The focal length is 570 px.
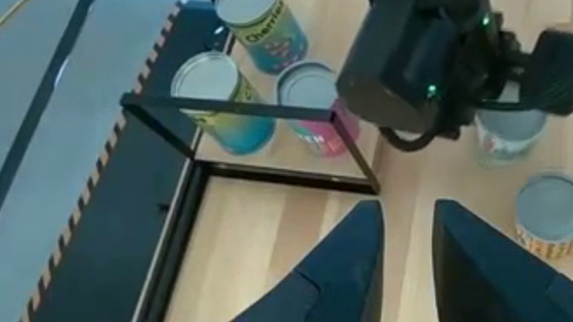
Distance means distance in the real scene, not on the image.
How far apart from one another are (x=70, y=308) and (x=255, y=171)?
1.249 meters

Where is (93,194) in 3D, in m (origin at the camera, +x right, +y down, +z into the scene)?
(-0.585, 0.098, 1.813)

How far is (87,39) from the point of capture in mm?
2160

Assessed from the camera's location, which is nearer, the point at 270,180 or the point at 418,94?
the point at 418,94

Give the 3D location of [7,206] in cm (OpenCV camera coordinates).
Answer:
(-89.2, 14.2, 194.2)

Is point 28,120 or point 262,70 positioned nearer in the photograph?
point 262,70

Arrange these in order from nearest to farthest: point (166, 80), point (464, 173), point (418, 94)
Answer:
1. point (418, 94)
2. point (464, 173)
3. point (166, 80)

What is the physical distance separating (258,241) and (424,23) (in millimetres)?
357

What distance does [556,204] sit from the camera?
0.471 m

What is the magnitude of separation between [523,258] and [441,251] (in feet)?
0.055

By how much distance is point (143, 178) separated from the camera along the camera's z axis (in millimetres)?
1769

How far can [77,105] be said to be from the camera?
2032mm

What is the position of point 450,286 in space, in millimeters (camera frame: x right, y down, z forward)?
(26, 20, 89)

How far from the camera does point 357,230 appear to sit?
9.0 cm

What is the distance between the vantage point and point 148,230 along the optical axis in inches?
66.42

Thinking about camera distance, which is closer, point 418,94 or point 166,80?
point 418,94

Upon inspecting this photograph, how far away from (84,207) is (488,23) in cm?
162.8

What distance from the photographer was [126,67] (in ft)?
6.669

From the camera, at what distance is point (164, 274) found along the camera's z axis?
2.049 ft

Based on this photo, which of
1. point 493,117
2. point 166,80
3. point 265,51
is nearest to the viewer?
point 493,117

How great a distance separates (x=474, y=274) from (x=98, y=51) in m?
2.194

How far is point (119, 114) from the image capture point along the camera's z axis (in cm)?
194.8

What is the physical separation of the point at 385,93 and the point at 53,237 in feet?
5.645
